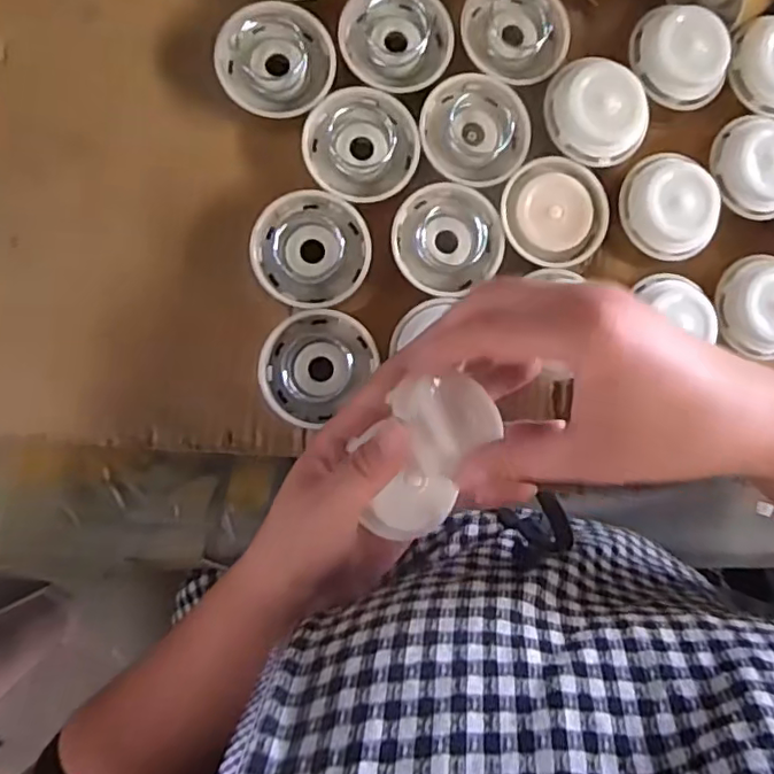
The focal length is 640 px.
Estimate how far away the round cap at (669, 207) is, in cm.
39.6
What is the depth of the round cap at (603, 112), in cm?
38.3
